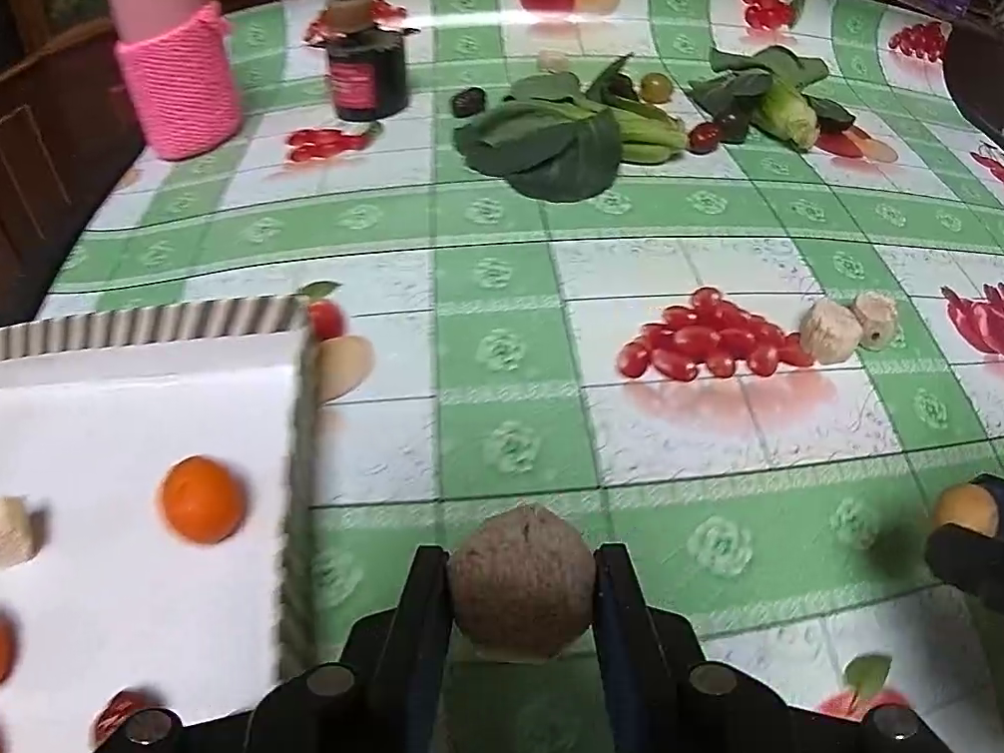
If the true camera distance of the dark jar seen at <368, 81> were mistakenly recorded as the distance of the beige chunk seen at <524, 572>, would the recorded value for the beige chunk seen at <524, 572> be too high or too low?
Answer:
too high
Would a sticker reading 'bigger of the pair' be misplaced if it went on the dark jar seen at <368, 81> rather than the beige chunk seen at <524, 572>?
Answer:
no
In a selfie-style mirrored version of this photo, is the white tray seen at <75, 414> on the right side?
Answer:
yes
In a depth map coloured red for near and blue for far, would the dark jar seen at <368, 81> be bluer than the beige chunk seen at <524, 572>?
Answer:
yes
If your eyes travel up the frame, which of the beige chunk seen at <524, 572> or the dark jar seen at <368, 81> is the final one they meet?
Answer:
the dark jar
After rotating this photo by 180 degrees, is the beige chunk seen at <524, 572> to the right or left of the dark jar seen at <368, 81>?
Answer:
left
